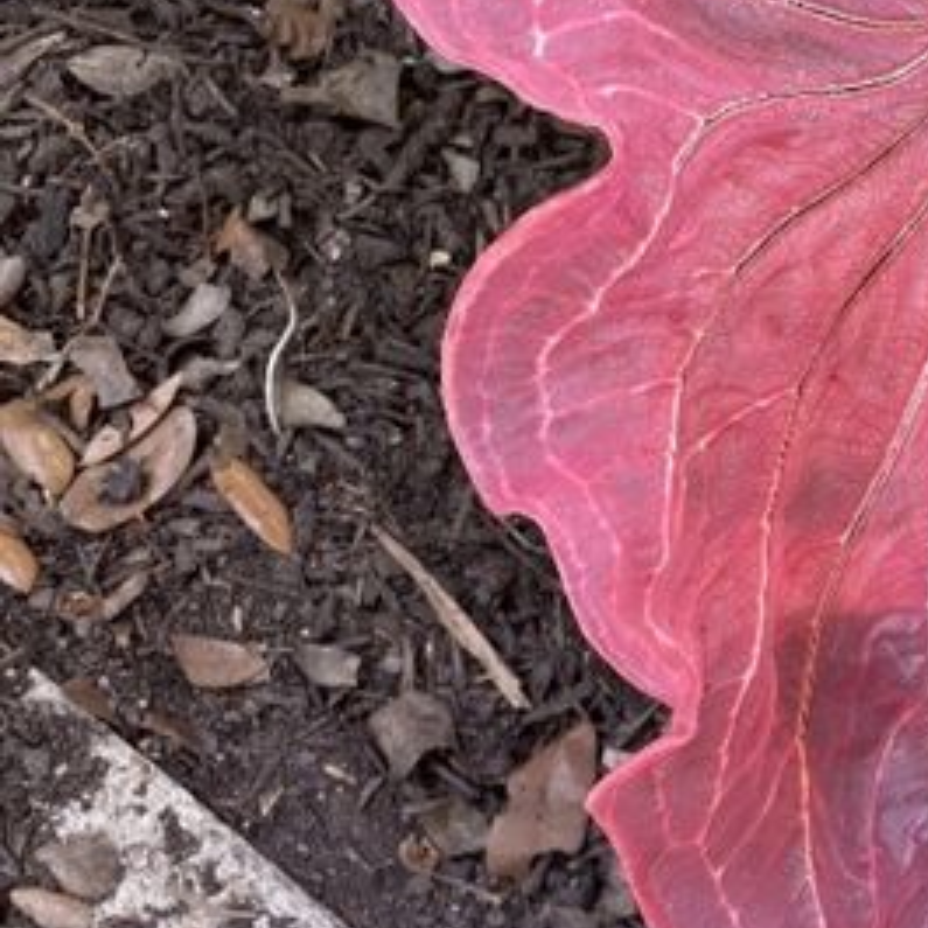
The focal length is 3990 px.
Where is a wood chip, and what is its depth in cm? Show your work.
Location: (456, 621)
Edge pixels: (376, 527), (527, 709)
Apparent span = √((527 - 376)² + (709 - 527)²) = 236 px
Actual span ≈ 4.5 cm
Depth = focal length · actual span / apparent span = 3990 · 4.5 / 236 = 76.1 cm
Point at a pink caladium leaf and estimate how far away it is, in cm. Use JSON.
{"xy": [912, 288], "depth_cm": 60.7}
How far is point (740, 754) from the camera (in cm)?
60.9
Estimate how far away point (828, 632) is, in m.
0.617
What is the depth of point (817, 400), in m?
0.605
